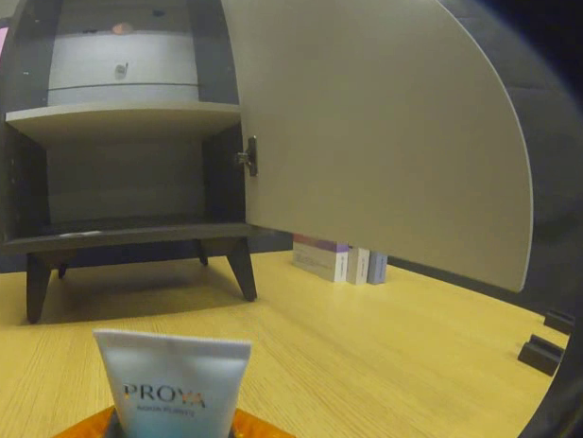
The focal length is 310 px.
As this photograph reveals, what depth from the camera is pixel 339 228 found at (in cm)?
28.2

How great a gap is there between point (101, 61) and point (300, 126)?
56.2cm

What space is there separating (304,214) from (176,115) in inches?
9.70

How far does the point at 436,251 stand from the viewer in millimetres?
199

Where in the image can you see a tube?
(173, 415)

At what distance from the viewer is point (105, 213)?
53.2 cm

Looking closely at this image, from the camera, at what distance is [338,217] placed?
0.283m

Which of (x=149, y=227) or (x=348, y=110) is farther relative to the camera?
(x=149, y=227)

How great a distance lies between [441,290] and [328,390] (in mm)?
423

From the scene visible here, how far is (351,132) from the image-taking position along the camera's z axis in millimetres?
264

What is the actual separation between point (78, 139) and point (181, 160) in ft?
0.732

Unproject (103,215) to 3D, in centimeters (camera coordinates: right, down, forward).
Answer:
(-36.3, -2.0, 53.0)

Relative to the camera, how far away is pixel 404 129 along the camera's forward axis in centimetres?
21.6

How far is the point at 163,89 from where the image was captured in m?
0.619

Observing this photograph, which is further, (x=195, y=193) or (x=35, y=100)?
(x=195, y=193)

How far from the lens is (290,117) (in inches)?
13.18

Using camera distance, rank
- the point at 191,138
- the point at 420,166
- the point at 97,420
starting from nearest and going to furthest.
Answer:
1. the point at 97,420
2. the point at 420,166
3. the point at 191,138

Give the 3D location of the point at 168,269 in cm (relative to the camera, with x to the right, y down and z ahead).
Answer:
(-26.9, 12.5, 63.5)
